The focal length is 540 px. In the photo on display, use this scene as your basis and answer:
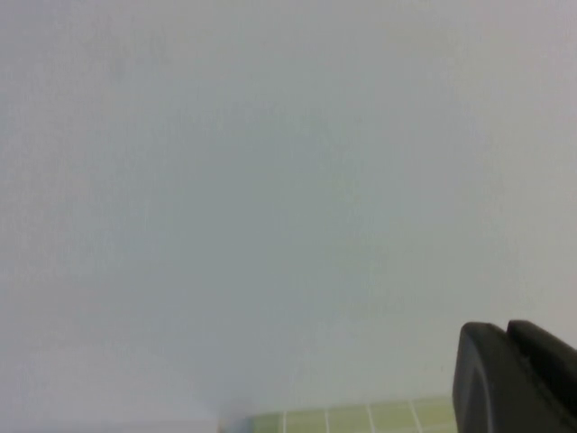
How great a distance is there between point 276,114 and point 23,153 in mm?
261

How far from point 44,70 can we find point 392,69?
336 mm

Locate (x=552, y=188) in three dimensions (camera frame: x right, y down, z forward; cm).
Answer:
(27.8, -3.7, 57.2)

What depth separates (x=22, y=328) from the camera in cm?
62.2

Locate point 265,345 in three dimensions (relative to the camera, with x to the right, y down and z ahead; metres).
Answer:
(-0.023, 0.143, 0.636)

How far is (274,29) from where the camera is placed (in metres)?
0.516

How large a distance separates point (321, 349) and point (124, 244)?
0.255 m

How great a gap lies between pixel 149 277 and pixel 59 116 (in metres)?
0.190

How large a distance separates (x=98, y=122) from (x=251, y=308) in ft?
0.844

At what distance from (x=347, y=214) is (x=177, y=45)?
0.242 metres

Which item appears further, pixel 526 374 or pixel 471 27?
pixel 471 27

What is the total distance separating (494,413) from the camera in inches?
3.07

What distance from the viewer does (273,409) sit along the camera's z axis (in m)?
0.663

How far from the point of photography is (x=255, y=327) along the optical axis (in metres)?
0.628

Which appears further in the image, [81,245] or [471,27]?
[81,245]

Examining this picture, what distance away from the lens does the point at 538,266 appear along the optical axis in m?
0.601

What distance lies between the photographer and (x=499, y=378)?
86 mm

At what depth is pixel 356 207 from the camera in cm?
58.2

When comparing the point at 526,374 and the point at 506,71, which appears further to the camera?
the point at 506,71

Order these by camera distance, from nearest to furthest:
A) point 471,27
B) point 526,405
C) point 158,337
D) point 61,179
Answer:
point 526,405
point 471,27
point 61,179
point 158,337

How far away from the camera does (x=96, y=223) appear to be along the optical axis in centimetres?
58.3

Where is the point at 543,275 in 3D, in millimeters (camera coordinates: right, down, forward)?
(284, 57, 605)

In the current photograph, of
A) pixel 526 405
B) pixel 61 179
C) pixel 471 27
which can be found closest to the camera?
pixel 526 405
